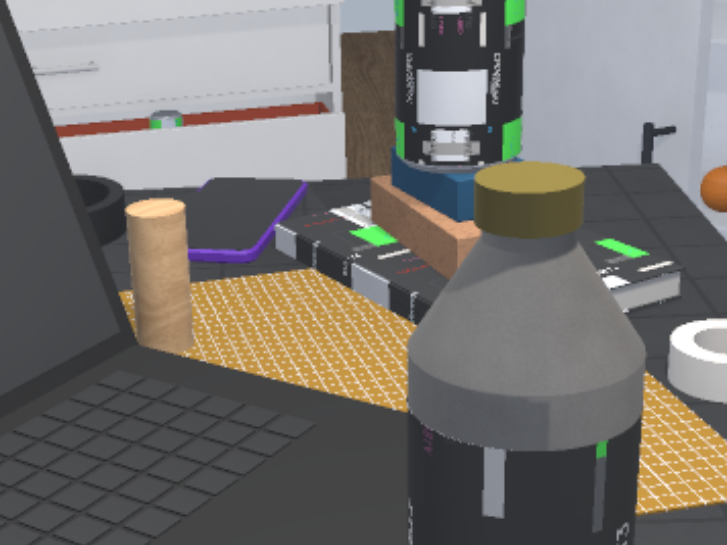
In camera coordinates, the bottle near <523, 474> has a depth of 0.416 meters.
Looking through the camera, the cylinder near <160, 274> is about 0.713 meters away.
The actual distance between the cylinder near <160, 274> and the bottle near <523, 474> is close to 0.335 meters.
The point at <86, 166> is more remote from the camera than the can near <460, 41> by 1.506 meters.
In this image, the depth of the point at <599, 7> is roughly 1.644 meters.
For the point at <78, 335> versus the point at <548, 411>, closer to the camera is the point at <548, 411>.
